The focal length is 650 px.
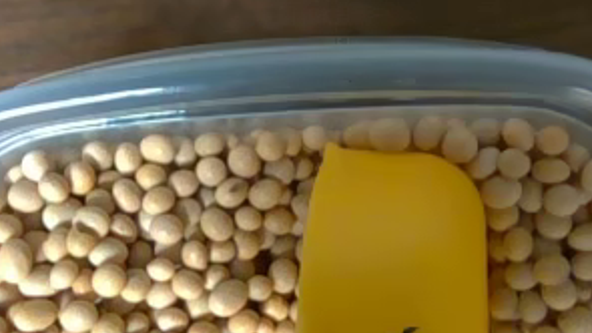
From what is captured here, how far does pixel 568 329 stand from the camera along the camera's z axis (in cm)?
12.5

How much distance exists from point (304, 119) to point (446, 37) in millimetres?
75

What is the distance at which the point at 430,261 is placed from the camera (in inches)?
4.33

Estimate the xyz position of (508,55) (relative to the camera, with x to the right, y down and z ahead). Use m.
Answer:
(0.036, -0.019, 0.111)

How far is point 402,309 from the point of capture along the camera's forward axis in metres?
0.107

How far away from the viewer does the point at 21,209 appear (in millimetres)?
124

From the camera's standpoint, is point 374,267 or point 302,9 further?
point 302,9

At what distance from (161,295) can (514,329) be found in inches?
2.73

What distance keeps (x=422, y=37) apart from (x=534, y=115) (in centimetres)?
6.9

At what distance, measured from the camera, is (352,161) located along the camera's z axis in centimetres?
11.8

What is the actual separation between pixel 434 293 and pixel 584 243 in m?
0.035

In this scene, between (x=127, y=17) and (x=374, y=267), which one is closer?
(x=374, y=267)

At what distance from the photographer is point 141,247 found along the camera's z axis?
128 millimetres

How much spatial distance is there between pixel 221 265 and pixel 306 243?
0.072ft

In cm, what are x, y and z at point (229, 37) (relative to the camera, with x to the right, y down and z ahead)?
(-1.9, -3.6, 18.3)

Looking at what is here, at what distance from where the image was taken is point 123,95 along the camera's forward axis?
0.381 feet

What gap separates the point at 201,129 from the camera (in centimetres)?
12.5

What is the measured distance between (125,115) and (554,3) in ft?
0.402

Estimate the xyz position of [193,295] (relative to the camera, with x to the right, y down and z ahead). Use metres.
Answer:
(-0.020, 0.025, 0.127)

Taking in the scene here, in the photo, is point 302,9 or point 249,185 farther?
point 302,9

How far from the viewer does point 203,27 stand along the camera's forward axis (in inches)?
7.23
